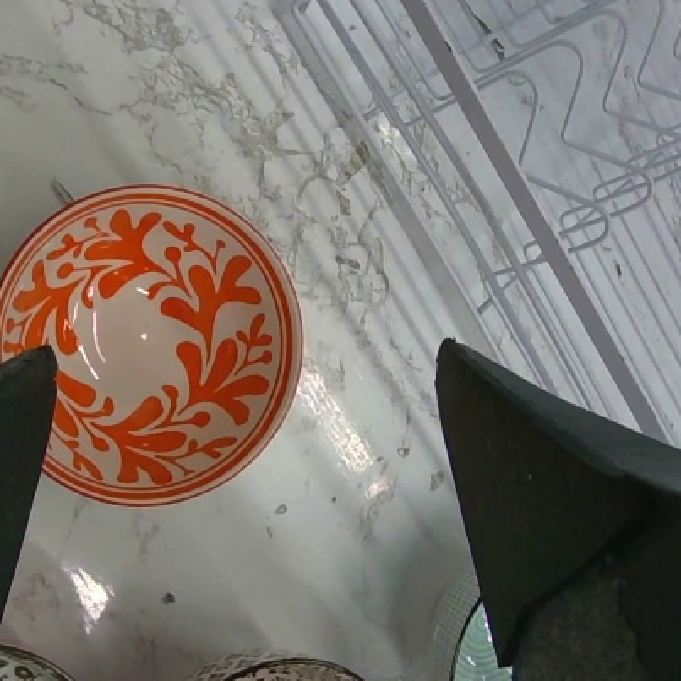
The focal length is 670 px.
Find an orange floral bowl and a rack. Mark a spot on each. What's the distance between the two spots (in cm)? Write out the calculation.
Orange floral bowl: at (161, 299), depth ≈ 28.4 cm
Rack: at (548, 51), depth ≈ 38.2 cm
Offset in the image plane ≈ 25.4 cm
Depth offset = 38.2 - 28.4 = 9.8 cm
Straight-line distance = √(offset in the image plane² + depth offset²) = √(25.4² + 9.8²) = 27.2 cm
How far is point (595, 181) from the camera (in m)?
0.388
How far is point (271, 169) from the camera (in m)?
0.320
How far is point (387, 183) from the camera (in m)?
0.341
